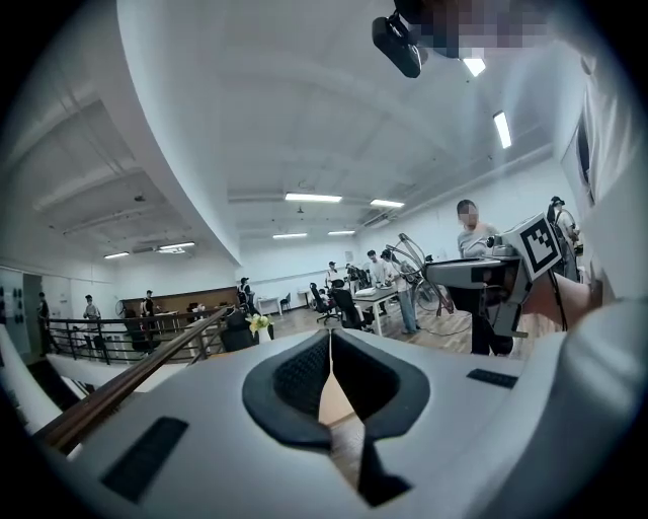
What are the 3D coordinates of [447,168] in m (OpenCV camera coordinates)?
(3.590, -2.618, 3.407)

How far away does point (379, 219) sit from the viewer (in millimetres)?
5516

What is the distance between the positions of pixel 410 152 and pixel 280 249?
5.14 meters

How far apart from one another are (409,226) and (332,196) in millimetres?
3449

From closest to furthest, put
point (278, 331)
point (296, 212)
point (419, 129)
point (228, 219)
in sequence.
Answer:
point (419, 129) → point (228, 219) → point (278, 331) → point (296, 212)

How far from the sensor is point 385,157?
9.717 ft

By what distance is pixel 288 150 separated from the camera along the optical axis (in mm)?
2394

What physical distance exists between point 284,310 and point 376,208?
5.13 m

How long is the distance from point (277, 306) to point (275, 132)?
210.05 inches

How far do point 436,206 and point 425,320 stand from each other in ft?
11.71

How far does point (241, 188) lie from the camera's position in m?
3.06

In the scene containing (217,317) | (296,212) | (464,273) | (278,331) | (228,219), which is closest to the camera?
(464,273)

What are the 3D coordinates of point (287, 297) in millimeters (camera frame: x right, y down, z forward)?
(-1428, 1507, 5589)

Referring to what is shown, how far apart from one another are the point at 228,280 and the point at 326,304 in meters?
3.75

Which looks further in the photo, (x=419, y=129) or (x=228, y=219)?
(x=228, y=219)

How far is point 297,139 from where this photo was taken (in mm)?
2189

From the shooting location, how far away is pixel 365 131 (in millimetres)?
2210

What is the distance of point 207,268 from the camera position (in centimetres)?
466.5

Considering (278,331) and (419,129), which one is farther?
(278,331)

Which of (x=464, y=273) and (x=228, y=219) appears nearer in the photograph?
(x=464, y=273)

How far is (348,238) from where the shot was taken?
6886 millimetres

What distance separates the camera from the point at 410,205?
15.008 feet

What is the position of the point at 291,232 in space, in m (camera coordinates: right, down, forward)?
(-1.235, -0.921, 5.481)
